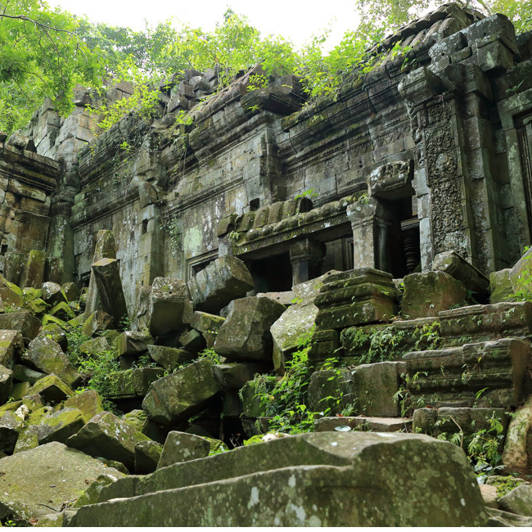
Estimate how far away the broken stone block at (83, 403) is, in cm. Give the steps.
Opposite edges: (62, 403), (103, 410)
True span ≈ 39.3 cm
Span in pixels = sqrt((103 - 62)^2 + (410 - 403)^2) = 42 px
Focal length ≈ 610 px
Depth = focal length * true span / span in pixels = 610 * 39.3 / 42 = 570.8 cm
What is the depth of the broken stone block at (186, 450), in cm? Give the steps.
Opposite edges: (157, 462), (210, 449)
True span ≈ 36.3 cm
Span in pixels = sqrt((210 - 157)^2 + (462 - 449)^2) = 55 px
Depth = focal length * true span / span in pixels = 610 * 36.3 / 55 = 402.6 cm
